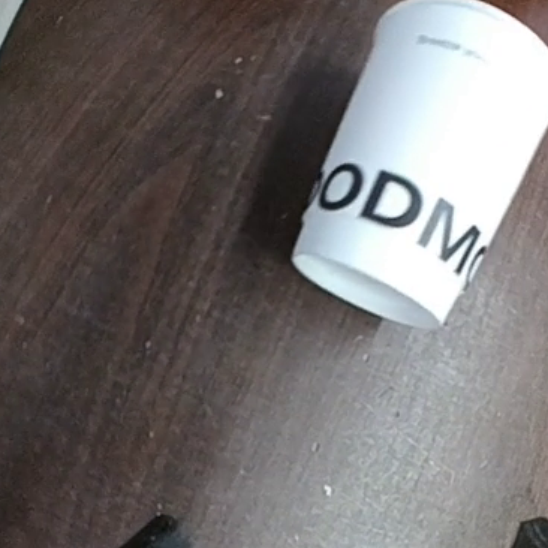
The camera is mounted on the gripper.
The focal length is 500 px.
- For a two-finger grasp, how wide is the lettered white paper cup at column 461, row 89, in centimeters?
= 6.7
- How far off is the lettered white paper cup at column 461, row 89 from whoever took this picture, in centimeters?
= 15.9
